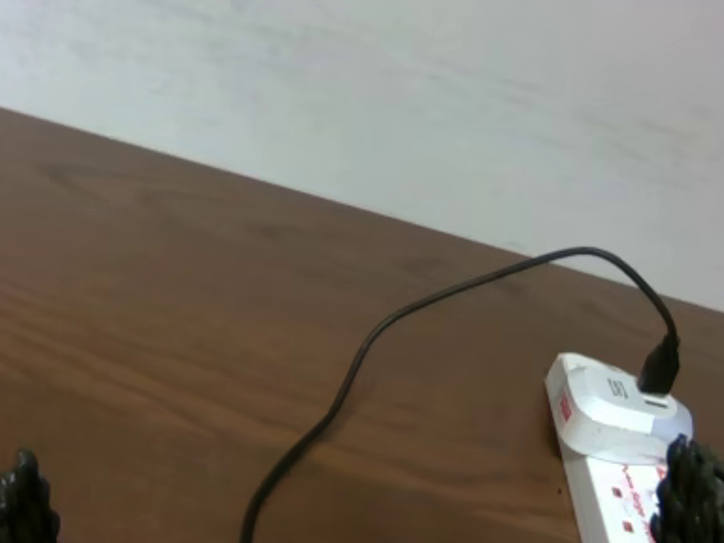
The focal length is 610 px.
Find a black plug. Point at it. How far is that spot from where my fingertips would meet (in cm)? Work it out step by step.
Where the fingertips would meet: pixel (343, 520), depth: about 9.5 cm
Black plug: pixel (658, 372), depth: about 33.7 cm
Ahead = object depth - fingertip depth = 33.7 - 9.5 = 24.2 cm
Right of the fingertips: about 17.4 cm
Down from the fingertips: about 0.8 cm
Total distance = sqrt(ahead^2 + right^2 + down^2) = sqrt(24.2^2 + 17.4^2 + 0.8^2) = 29.8 cm
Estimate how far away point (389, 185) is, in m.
0.602
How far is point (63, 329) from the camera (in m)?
0.363
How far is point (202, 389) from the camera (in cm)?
34.7
